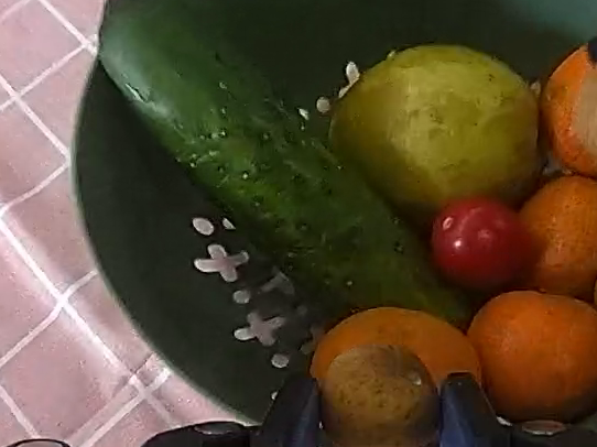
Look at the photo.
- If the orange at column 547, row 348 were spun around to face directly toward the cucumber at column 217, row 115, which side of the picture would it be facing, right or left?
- Left.
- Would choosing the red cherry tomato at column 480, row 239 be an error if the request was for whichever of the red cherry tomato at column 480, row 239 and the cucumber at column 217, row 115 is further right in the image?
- No.
